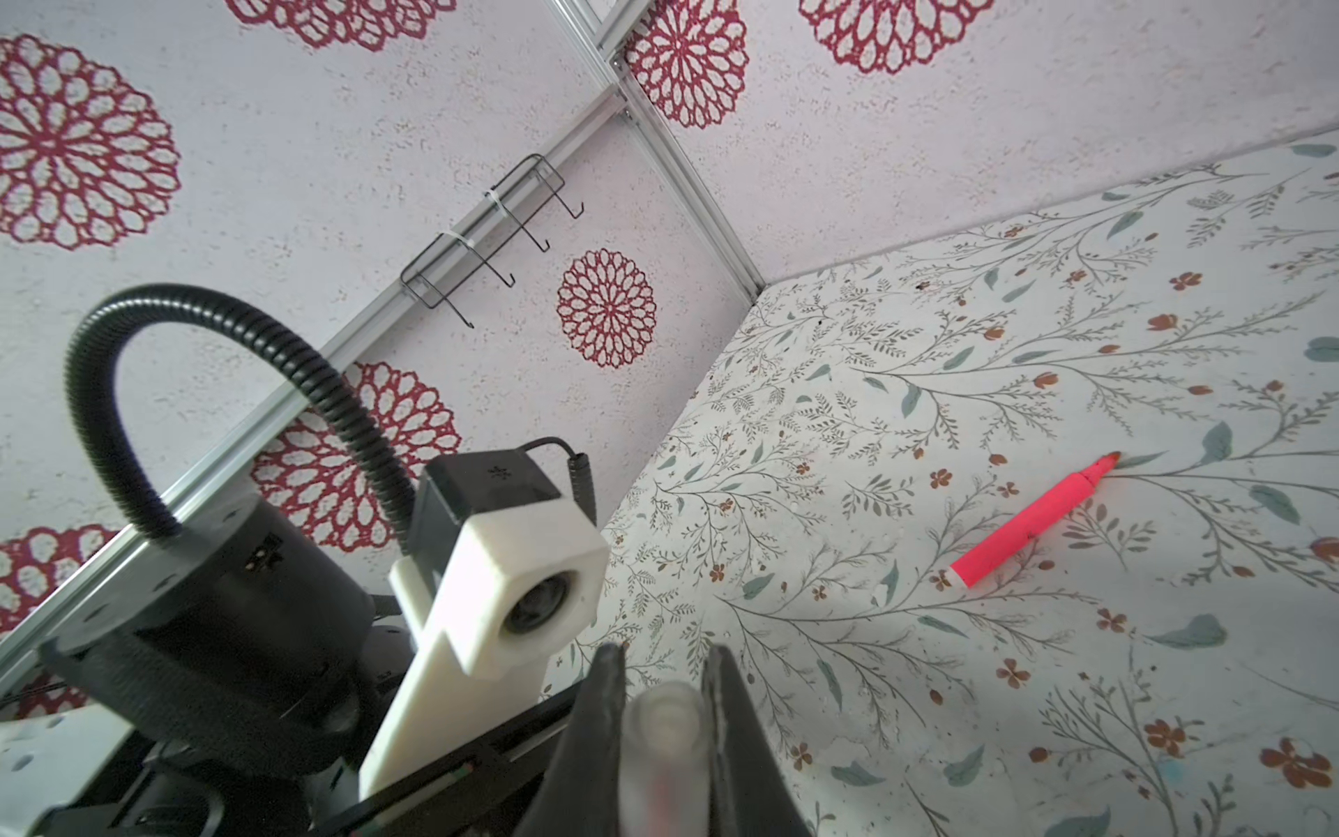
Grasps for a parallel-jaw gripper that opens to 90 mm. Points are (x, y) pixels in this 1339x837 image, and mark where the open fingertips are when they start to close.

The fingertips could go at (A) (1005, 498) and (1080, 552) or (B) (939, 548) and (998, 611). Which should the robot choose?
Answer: A

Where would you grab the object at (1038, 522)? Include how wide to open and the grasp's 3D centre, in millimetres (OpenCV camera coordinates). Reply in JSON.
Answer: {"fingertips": [[1017, 506], [1067, 540]], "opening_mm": 34, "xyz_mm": [235, 68, 292]}

